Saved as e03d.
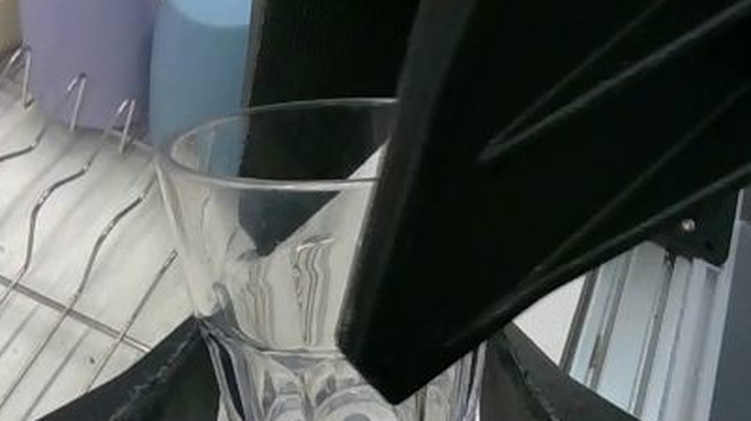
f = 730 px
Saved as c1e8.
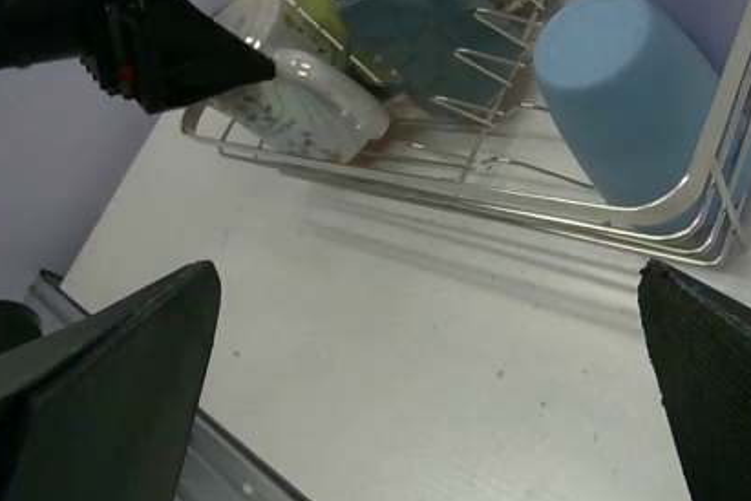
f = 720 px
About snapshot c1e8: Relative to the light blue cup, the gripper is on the left.
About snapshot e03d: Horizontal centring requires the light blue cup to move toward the right.
